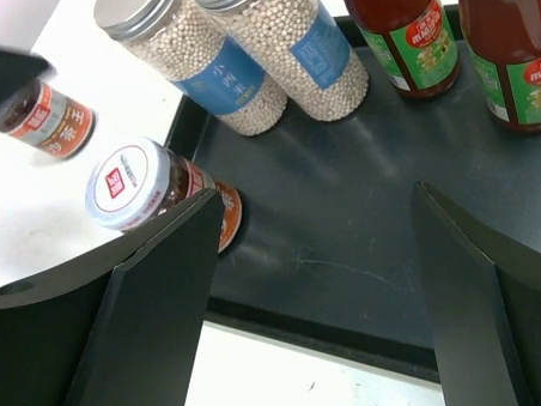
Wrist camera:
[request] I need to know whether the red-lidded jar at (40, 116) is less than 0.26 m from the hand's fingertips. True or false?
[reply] False
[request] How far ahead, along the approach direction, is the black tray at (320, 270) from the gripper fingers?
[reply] 2.1 in forward.
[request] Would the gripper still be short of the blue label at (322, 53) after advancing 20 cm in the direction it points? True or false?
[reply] False
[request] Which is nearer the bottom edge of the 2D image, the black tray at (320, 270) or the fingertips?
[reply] The black tray at (320, 270).
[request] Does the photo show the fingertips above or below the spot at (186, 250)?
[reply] Above.
